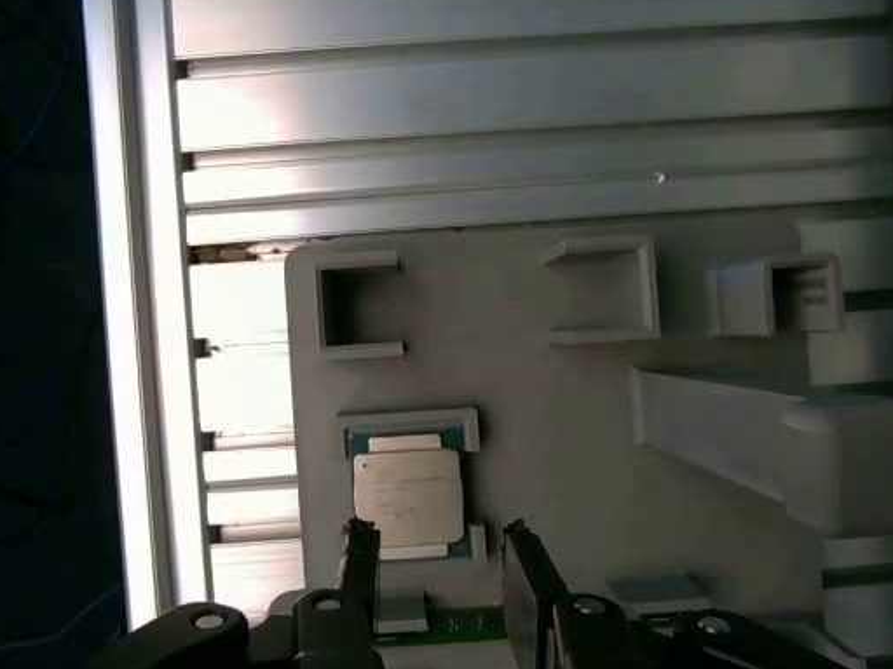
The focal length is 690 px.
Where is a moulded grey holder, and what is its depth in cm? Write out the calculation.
Pixel: (625, 310)
Edges: (599, 238), (603, 342)
Size in pixels = sqrt((603 - 599)^2 + (342 - 238)^2) = 104 px
Physical size: about 3.8 cm
Distance from the camera = focal length * physical size / size in pixels = 690 * 3.8 / 104 = 25.2 cm
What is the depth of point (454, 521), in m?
0.272
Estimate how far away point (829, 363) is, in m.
0.295
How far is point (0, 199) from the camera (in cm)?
111.9
